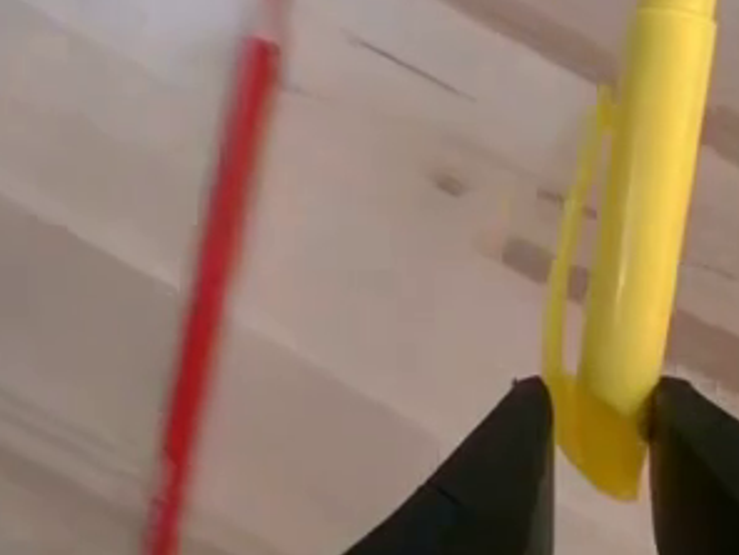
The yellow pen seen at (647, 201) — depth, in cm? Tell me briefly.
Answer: Looks like 9.5 cm.
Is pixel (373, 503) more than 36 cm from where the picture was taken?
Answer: no
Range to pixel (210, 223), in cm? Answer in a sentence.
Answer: It's roughly 19.8 cm from the lens.
